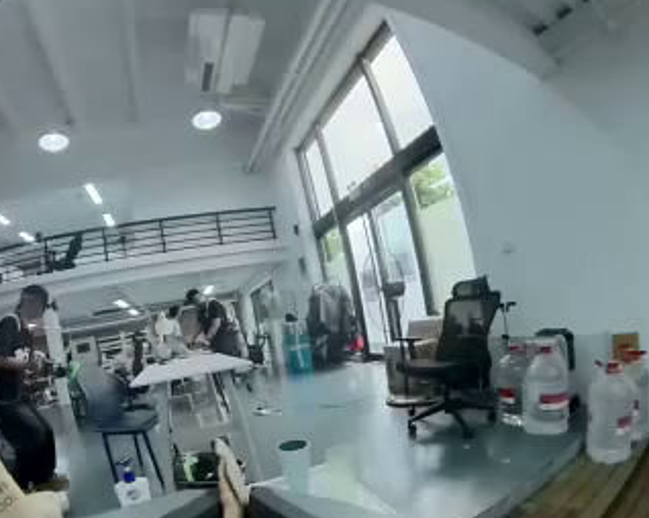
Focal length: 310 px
Need depth of the cup @ (294, 463) from the camera. (in feet) Answer in a sentence.
That's 2.0 feet.
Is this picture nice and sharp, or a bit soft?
It is rather soft and low in detail, with bright, washed-out windows.
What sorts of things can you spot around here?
I can spot a black office chair, large clear plastic bottles, a white table, a dark stool, a pale cup, a pump bottle, a standing fan and a few people.
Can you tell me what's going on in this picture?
It shows a high-ceilinged indoor workspace with tall windows and an upper railing, where a few people stand or sit near tables among chairs and large bottles.
camera to the spot at (433, 196) distance pls
(in feet) Tell me briefly.
Somewhere near 12.3 feet.
